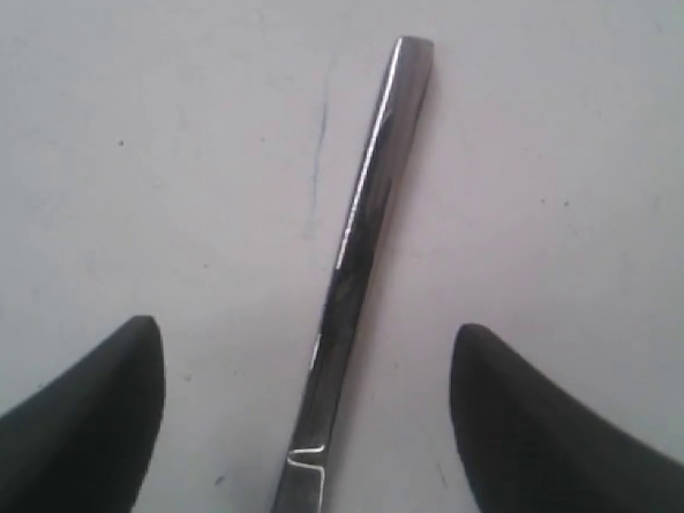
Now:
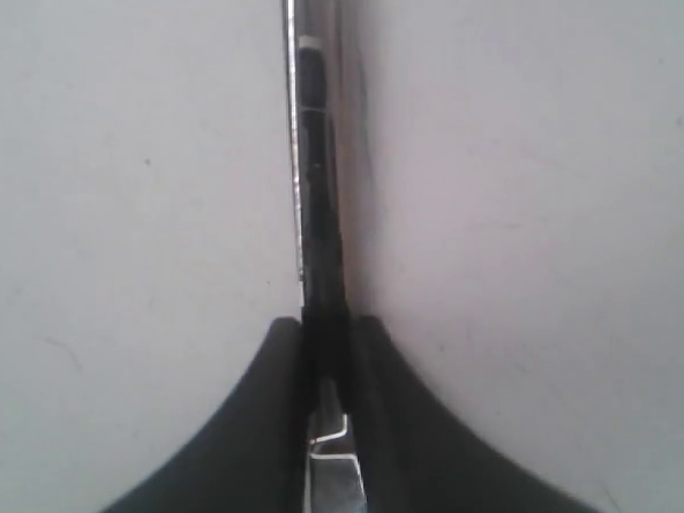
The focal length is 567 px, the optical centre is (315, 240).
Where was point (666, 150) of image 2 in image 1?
[543, 205]
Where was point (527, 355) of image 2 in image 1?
[421, 352]
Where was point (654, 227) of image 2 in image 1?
[527, 262]
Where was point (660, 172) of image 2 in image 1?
[536, 220]
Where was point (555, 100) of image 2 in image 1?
[469, 153]
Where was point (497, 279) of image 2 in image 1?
[407, 288]
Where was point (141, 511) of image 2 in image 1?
on the gripper
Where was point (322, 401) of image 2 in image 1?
on the gripper
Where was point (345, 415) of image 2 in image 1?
on the gripper
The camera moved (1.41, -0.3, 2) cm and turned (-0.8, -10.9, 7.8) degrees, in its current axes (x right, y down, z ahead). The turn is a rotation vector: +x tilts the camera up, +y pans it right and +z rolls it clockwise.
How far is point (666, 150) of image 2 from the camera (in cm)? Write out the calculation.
Match in image 1: (543, 205)
Lens distortion: small
With the camera's turn undone = (543, 205) rotated by (0.8, 10.9, -7.8) degrees = (672, 151)
Parallax in x = 672 - 666 = 6 px, too small to triangulate
Depth: about 11.1 cm
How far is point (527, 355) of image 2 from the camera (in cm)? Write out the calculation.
Match in image 1: (421, 352)
Lens distortion: small
With the camera's turn undone = (421, 352) rotated by (0.8, 10.9, -7.8) degrees = (552, 326)
Parallax in y = 326 - 355 = -29 px
Pixels from centre = 326 - 240 = 86 px
Depth = (focal length * move down - pixels from centre * move ahead) / parallax = (567 * (-0.3) - 86 * 2) / (-29) = (-170.1 - 172) / (-29) = -342.1 / (-29) = 11.8 cm
